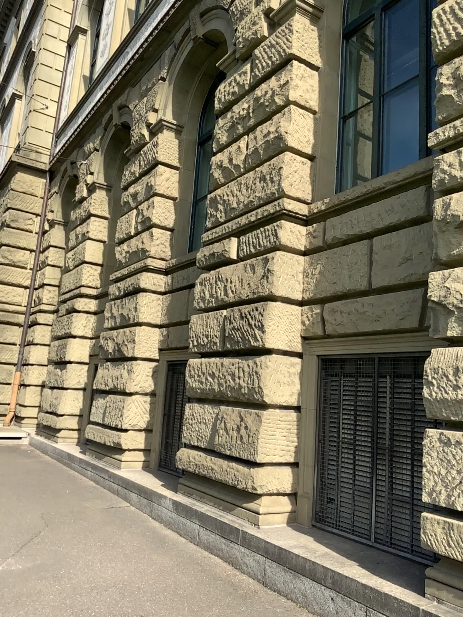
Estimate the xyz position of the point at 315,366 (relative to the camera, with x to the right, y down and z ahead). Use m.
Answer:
(0.81, 0.61, 4.90)

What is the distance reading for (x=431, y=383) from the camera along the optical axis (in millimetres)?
3227

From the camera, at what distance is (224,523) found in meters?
4.72

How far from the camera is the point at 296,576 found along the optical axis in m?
3.81

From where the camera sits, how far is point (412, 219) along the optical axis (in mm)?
4098

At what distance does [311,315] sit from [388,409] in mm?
1120

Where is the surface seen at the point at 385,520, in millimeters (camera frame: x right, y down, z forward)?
(1227, 1730, 4098)

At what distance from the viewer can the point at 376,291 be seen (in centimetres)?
429

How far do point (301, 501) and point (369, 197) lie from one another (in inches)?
110

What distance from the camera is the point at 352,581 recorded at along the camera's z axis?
3393 millimetres

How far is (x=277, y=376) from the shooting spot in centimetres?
476

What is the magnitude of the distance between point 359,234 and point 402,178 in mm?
591

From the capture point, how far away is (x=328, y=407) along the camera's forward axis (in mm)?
4816

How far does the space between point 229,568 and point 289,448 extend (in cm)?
110

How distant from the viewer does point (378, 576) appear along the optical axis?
3.40 meters

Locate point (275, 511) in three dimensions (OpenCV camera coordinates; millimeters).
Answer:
(390, 1843, 4566)
